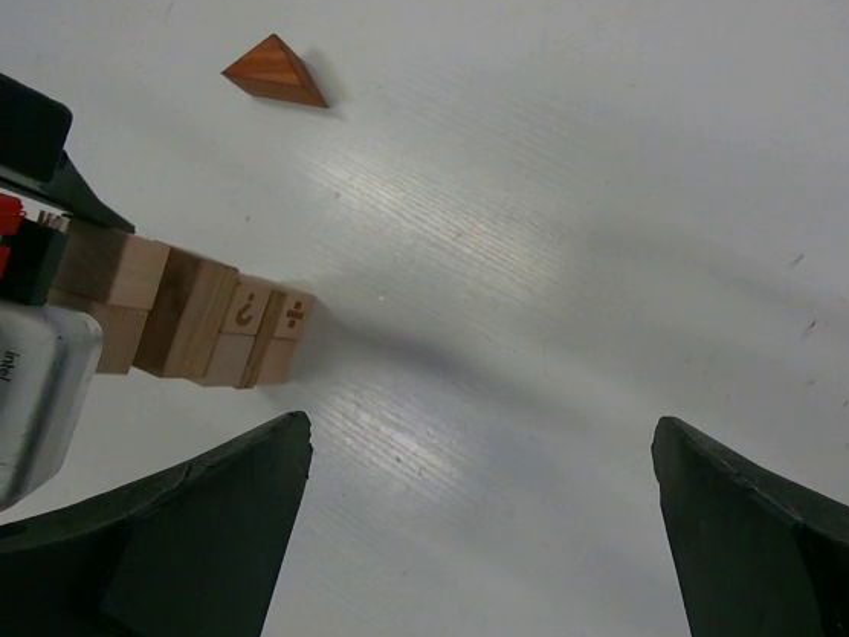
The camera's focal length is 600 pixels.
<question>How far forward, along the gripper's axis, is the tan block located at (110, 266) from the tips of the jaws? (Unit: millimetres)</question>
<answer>95 mm</answer>
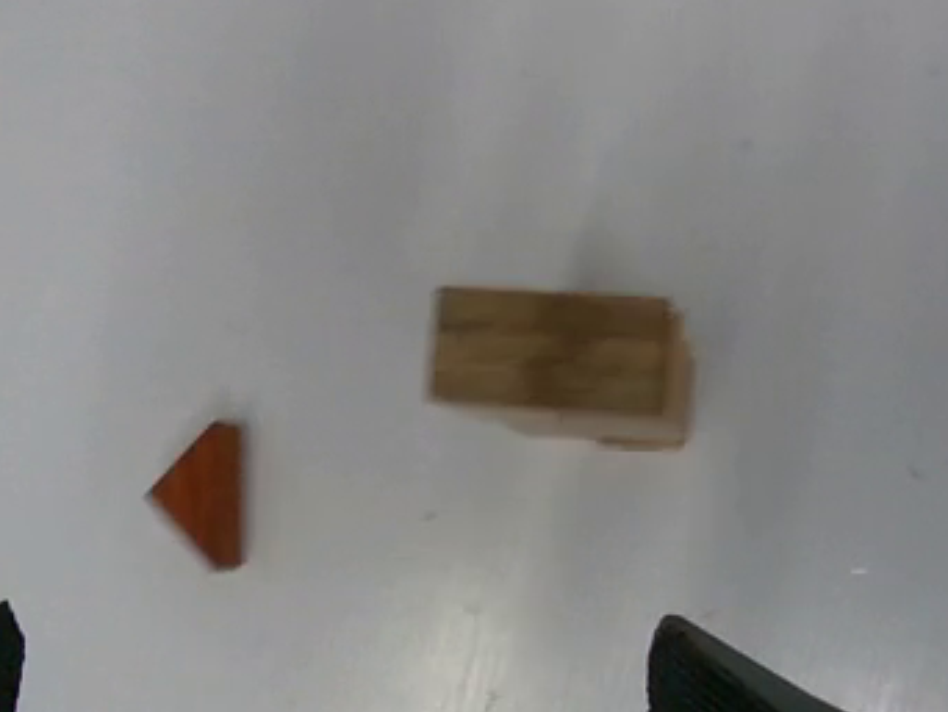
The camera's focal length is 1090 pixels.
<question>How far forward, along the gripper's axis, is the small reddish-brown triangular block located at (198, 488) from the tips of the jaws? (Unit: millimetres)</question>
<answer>191 mm</answer>
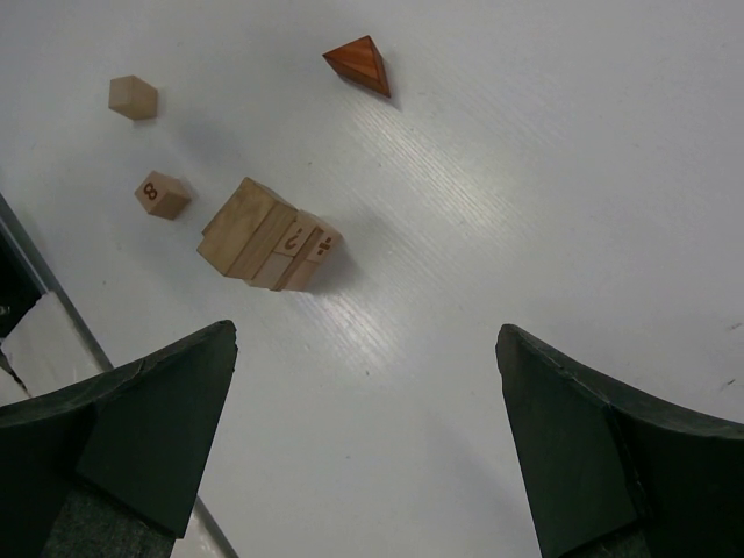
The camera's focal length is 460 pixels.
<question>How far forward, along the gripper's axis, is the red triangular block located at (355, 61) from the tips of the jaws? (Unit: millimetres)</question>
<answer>278 mm</answer>
